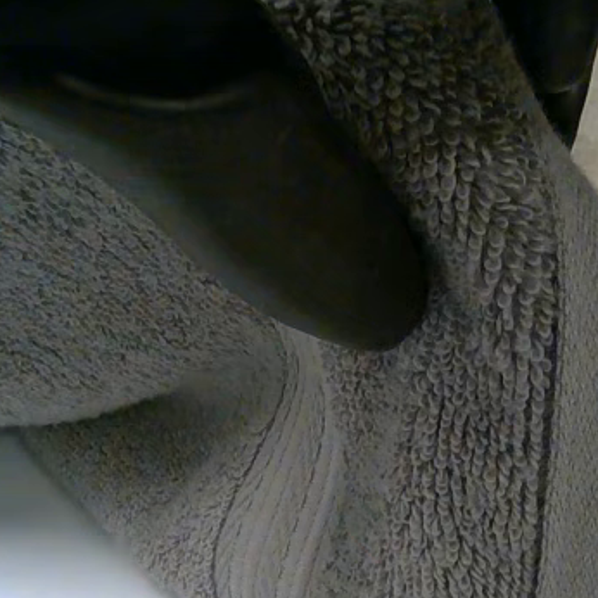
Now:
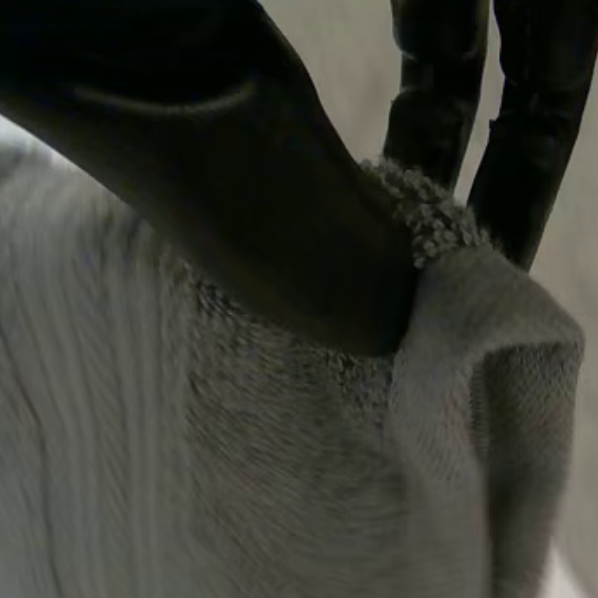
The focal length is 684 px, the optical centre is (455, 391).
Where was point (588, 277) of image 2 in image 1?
out of view
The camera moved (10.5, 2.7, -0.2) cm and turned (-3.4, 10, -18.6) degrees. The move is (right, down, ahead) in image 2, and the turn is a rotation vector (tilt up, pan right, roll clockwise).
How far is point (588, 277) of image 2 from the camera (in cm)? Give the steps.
Match in image 1: out of view, so can't triangulate
Depth by eye ≈ 64.7 cm
